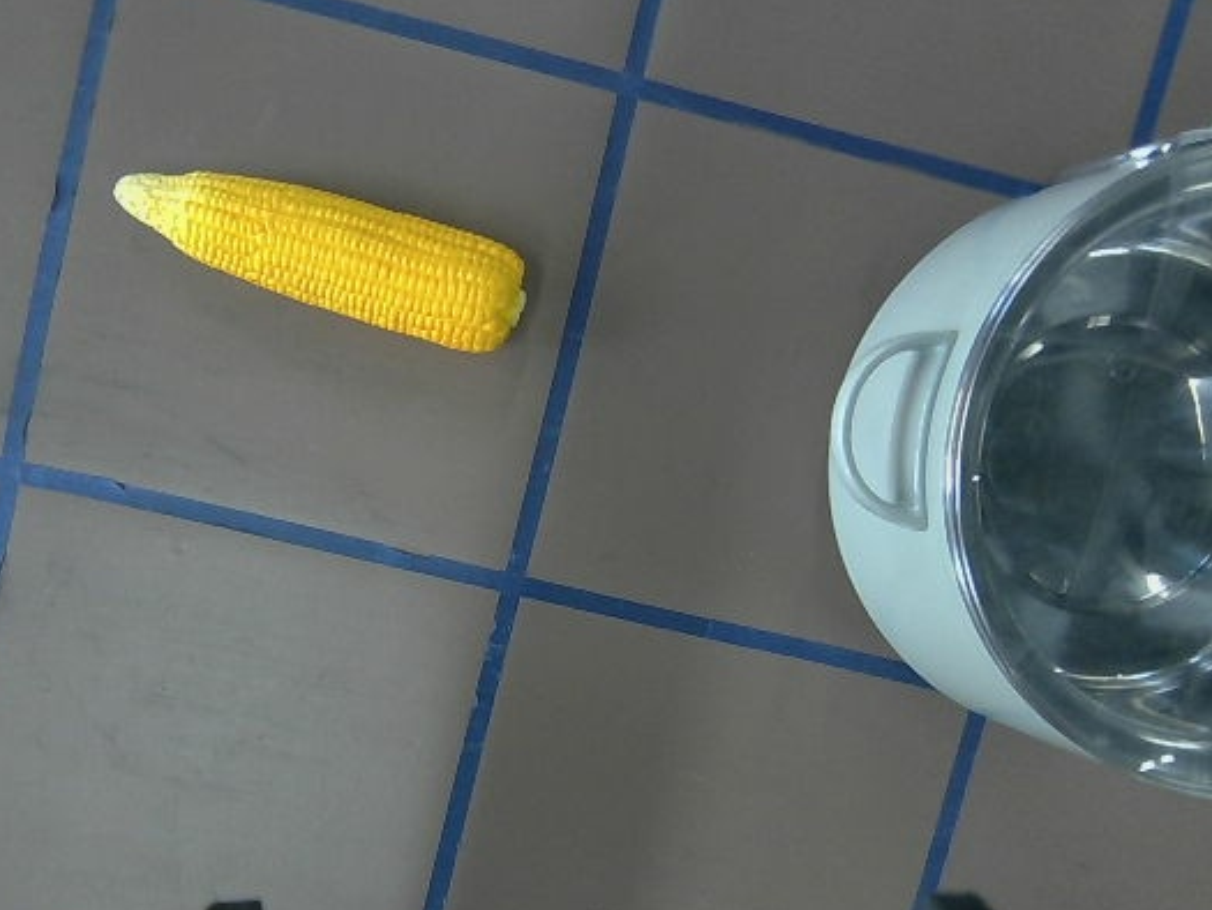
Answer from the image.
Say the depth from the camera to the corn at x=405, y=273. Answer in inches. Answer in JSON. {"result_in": 17.8}
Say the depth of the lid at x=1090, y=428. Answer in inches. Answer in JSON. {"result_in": 18.9}
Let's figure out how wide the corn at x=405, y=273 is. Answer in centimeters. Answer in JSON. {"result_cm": 4.7}
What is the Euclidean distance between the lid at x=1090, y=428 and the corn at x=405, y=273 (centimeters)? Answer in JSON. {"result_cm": 31.4}
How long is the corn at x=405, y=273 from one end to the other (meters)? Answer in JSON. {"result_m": 0.184}
